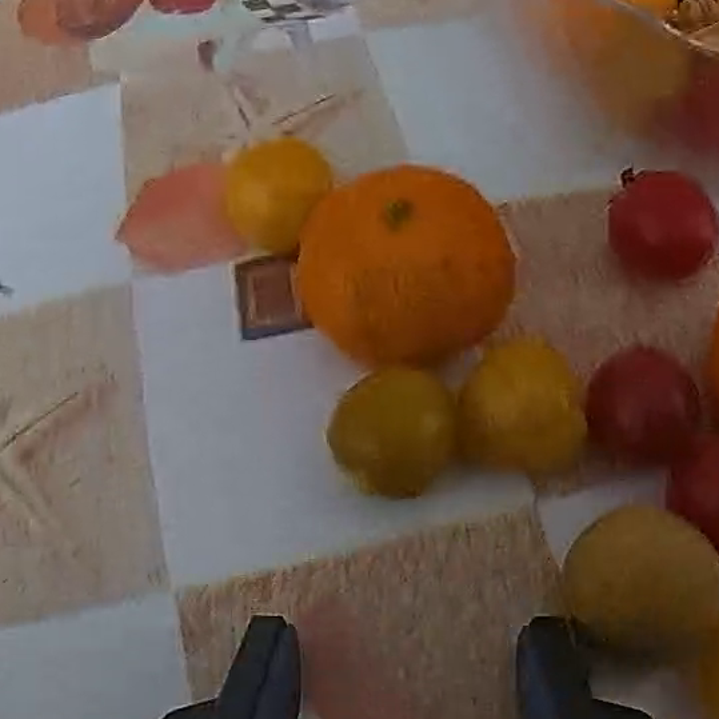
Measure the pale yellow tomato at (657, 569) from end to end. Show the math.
Physical size ~ 2.2 cm
Opposite edges: (598, 641), (692, 527)
Size in the image = sqrt((692 - 598)**2 + (641 - 527)**2) = 148 px
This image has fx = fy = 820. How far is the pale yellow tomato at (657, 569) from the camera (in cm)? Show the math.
Distance from the camera = focal length * physical size / size in the image = 820 * 2.2 / 148 = 12.2 cm
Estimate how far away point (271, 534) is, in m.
0.136
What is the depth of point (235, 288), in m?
0.158
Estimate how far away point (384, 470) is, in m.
0.127
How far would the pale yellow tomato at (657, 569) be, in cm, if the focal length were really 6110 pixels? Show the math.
Distance from the camera = focal length * physical size / size in the image = 6110 * 2.2 / 148 = 90.8 cm
